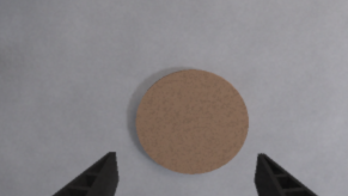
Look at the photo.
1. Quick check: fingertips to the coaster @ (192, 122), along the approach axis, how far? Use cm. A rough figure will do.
8
